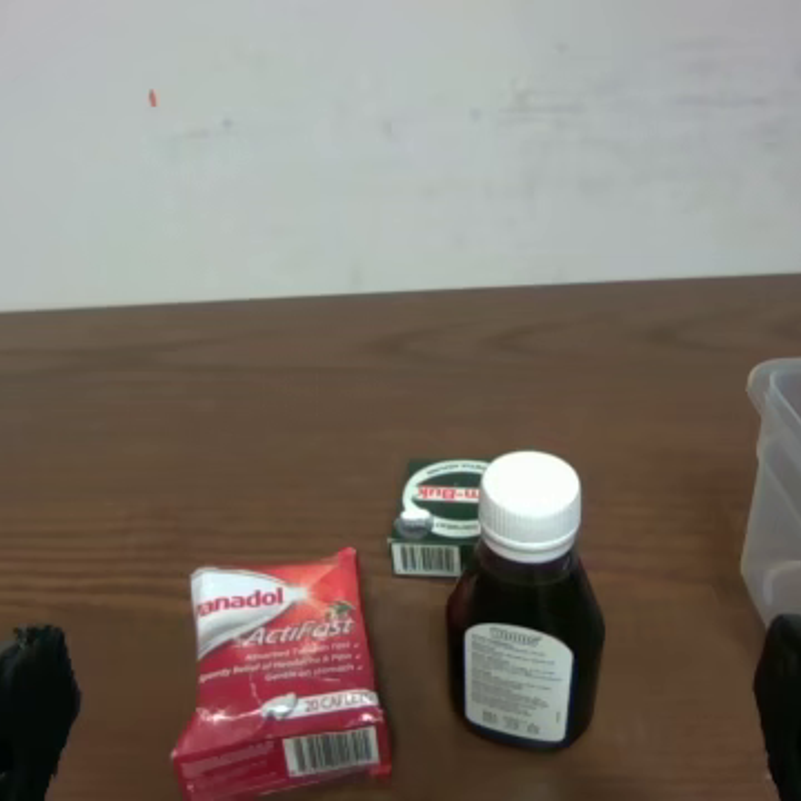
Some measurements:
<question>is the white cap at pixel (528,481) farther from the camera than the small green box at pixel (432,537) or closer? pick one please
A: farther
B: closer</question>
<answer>B: closer</answer>
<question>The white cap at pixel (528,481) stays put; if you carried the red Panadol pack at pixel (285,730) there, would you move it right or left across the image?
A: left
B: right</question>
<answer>B: right</answer>
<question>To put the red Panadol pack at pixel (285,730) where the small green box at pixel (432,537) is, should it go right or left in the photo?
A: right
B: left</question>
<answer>A: right</answer>
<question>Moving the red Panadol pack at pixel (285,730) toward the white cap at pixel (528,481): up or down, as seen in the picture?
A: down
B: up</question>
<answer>B: up</answer>
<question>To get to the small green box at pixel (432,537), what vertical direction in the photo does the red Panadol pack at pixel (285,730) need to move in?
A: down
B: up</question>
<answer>B: up</answer>
